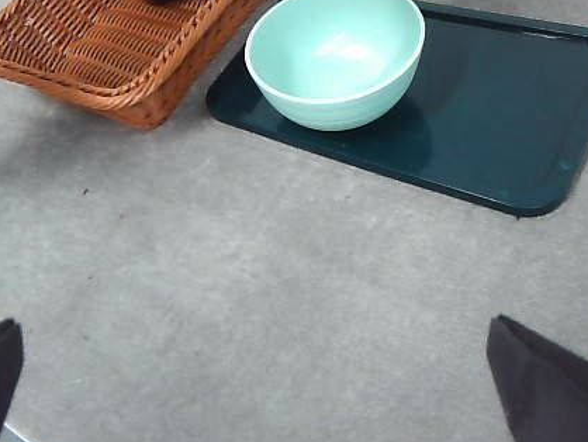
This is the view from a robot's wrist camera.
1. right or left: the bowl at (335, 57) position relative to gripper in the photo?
right
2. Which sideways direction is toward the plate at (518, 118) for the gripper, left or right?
right
